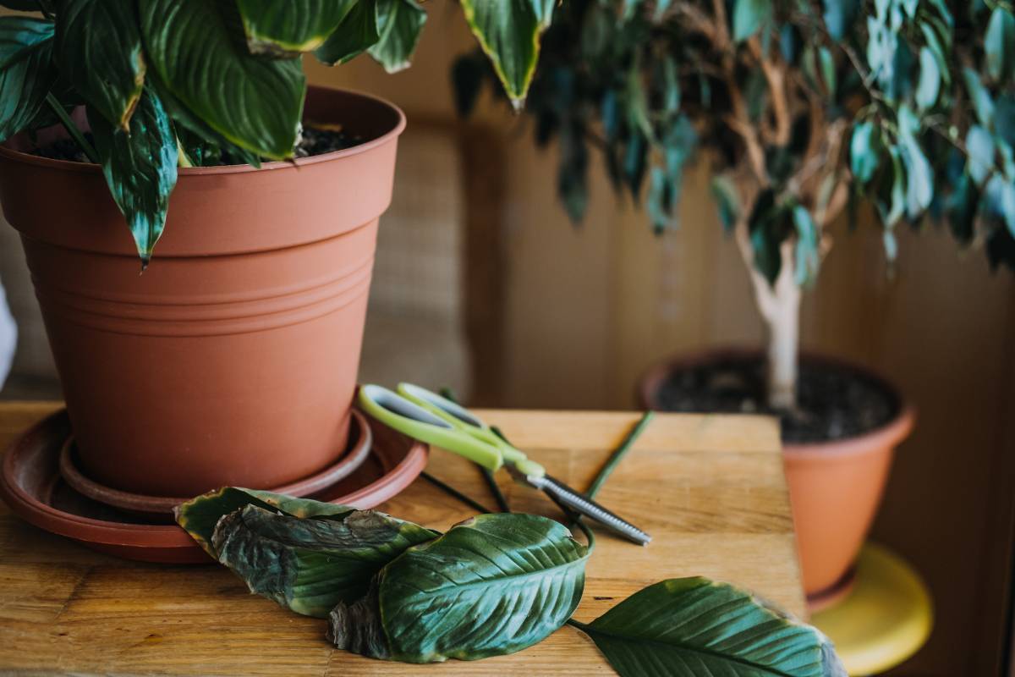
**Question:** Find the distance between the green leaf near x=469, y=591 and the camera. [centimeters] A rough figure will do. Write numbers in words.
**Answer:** seventy-three centimetres

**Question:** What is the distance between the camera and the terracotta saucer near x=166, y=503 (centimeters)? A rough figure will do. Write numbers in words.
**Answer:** eighty centimetres

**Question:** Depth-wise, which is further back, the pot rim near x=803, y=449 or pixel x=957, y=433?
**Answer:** pixel x=957, y=433

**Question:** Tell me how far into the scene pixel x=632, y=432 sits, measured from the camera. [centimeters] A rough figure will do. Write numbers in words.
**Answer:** ninety-four centimetres

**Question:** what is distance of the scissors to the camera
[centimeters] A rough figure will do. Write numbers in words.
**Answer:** eighty-five centimetres

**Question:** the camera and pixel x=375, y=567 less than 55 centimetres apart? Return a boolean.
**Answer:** false

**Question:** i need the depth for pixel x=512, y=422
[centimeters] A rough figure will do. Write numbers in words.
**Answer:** ninety-six centimetres

